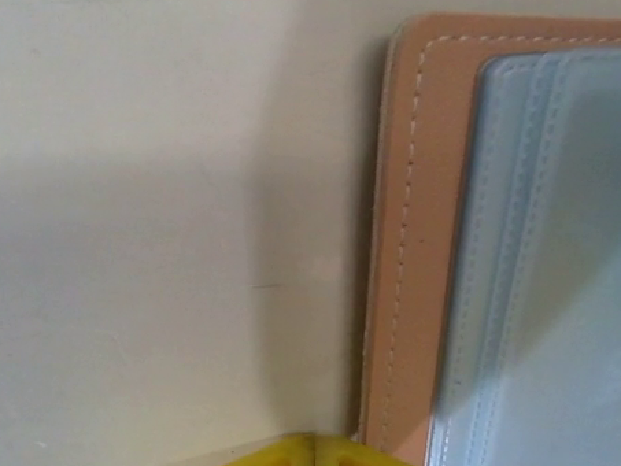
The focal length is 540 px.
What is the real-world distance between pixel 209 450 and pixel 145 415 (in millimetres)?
13

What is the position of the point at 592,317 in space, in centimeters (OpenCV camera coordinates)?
(4.8, 1.4, 9.1)

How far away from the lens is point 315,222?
0.076 m

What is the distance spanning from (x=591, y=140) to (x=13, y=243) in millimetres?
78

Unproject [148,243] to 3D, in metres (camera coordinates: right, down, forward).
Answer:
(-0.021, 0.001, 0.068)

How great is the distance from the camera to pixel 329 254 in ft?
0.259

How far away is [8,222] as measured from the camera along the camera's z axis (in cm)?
6.1

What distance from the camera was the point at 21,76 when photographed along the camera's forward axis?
0.057 meters

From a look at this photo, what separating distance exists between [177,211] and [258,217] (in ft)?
0.035

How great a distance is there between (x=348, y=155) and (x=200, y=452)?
51mm

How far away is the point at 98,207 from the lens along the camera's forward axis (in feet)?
0.212

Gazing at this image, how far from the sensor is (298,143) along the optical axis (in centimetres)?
7.1

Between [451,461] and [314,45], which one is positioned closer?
[314,45]

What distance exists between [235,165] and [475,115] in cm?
3.2

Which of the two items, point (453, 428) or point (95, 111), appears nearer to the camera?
point (95, 111)

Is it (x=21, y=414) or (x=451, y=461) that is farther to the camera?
(x=451, y=461)

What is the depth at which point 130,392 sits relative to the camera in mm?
75

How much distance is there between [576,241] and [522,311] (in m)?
0.014

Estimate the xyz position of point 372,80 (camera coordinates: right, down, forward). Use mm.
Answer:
(8, -20, 72)

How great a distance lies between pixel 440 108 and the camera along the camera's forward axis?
7.1 centimetres

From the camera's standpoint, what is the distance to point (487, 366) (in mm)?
86
